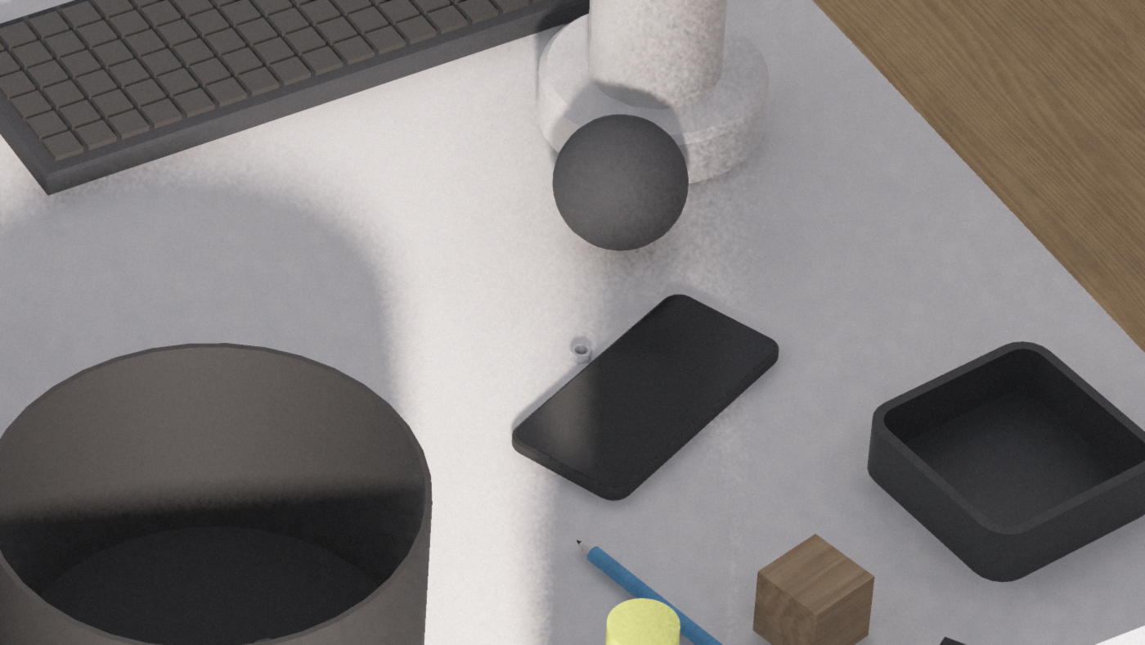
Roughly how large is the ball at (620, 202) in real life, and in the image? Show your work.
Actual size ≈ 6.8 cm
Endpoints: (620, 115), (620, 250)
Size in the image = 250 - 115 = 135 px
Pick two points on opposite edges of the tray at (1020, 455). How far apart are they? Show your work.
Actual size ≈ 11.5 cm
Endpoints: (909, 512), (1116, 407)
Size in the image = √((1116 - 909)² + (512 - 407)²) = 232 px
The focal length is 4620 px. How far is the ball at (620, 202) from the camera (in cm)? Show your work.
Distance = focal length · actual size / size in the image = 4620 · 6.8 / 135 = 232.7 cm
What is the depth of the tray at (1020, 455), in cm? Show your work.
Distance = focal length · actual size / size in the image = 4620 · 11.5 / 232 = 229.0 cm
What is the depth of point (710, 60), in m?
2.390
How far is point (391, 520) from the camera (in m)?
2.129
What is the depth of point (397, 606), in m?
2.026
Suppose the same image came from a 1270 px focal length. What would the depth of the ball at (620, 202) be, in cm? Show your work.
Distance = focal length · actual size / size in the image = 1270 · 6.8 / 135 = 64.0 cm
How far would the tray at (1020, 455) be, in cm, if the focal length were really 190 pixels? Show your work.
Distance = focal length · actual size / size in the image = 190 · 11.5 / 232 = 9.4 cm
